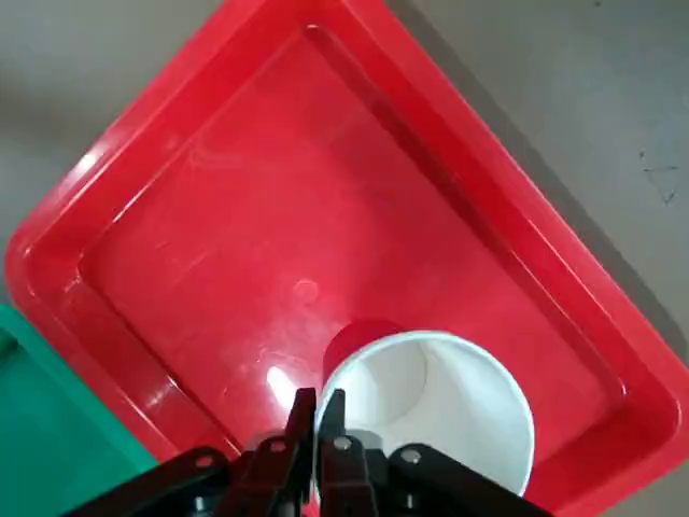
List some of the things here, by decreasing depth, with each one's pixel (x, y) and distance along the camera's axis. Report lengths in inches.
- green plastic tray: [60, 448], 11.1 in
- red plastic tray: [298, 172], 9.2 in

